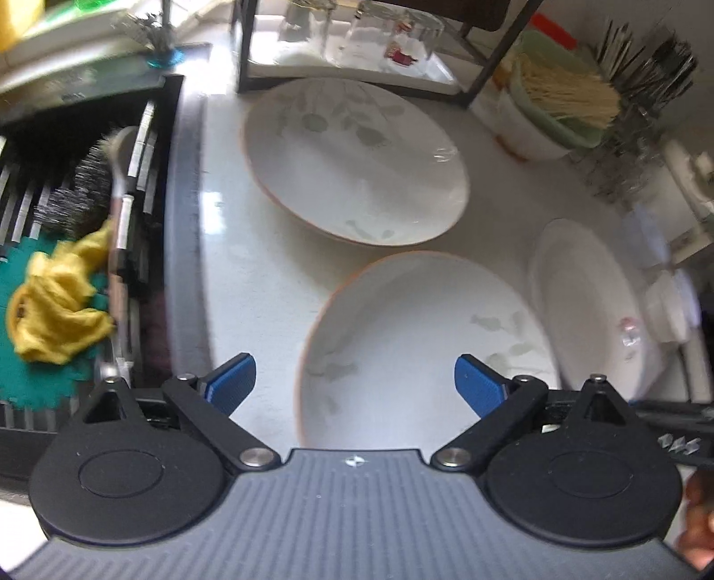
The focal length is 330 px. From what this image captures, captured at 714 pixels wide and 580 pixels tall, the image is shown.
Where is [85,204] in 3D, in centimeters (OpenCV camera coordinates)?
(-24.6, -7.0, 22.5)

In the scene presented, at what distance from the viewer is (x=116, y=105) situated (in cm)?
24.3

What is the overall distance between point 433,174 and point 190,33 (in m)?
0.358

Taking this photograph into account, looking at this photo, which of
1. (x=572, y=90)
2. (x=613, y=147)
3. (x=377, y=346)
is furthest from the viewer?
(x=613, y=147)

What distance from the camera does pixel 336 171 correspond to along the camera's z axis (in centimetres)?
26.4

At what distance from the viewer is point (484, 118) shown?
1.285 ft

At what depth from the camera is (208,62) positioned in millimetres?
285

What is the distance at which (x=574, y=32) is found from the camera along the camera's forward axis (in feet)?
1.293

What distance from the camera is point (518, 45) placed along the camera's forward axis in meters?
0.280

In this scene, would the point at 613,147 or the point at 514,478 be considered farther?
the point at 613,147

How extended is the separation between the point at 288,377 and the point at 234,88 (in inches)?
10.55

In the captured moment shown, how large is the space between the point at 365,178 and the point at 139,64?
29.4 cm

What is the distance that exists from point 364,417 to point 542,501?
0.519 ft

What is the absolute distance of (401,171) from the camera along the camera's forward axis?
11.25 inches

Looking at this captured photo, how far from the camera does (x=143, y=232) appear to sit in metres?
0.213

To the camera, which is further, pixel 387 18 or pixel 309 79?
pixel 387 18

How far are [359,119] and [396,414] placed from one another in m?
0.251

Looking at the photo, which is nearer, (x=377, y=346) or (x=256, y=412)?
(x=256, y=412)

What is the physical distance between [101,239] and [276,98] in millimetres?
195

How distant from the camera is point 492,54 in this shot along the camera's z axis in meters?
0.309

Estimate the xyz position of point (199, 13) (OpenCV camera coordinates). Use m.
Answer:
(-0.190, -0.325, 0.274)

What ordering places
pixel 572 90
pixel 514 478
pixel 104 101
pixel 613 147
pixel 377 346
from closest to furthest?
pixel 514 478 < pixel 377 346 < pixel 104 101 < pixel 572 90 < pixel 613 147

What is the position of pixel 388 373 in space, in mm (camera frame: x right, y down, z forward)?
(20, 58, 209)
